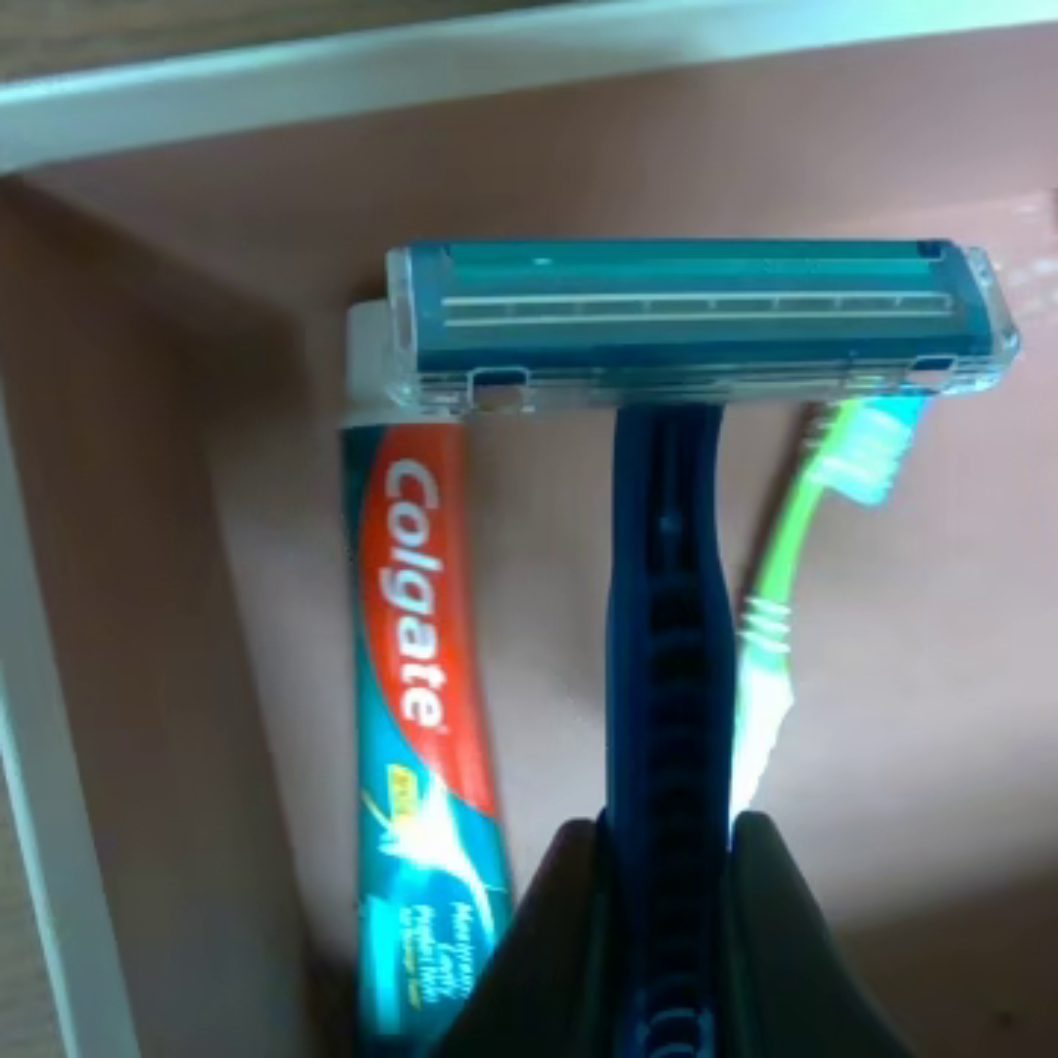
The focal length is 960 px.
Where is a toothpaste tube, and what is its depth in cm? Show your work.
Position in the image: (436, 886)
Opposite edges: (360, 740), (484, 737)
Span in the image = sqrt((484 - 360)^2 + (740 - 737)^2) = 124 px
Actual span: about 2.2 cm
Depth = focal length * actual span / span in the image = 960 * 2.2 / 124 = 17.0 cm
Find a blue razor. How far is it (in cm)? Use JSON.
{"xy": [665, 327], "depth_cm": 6.6}
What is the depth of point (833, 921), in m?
0.199
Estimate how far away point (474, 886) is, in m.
0.175
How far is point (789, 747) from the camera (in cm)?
19.9
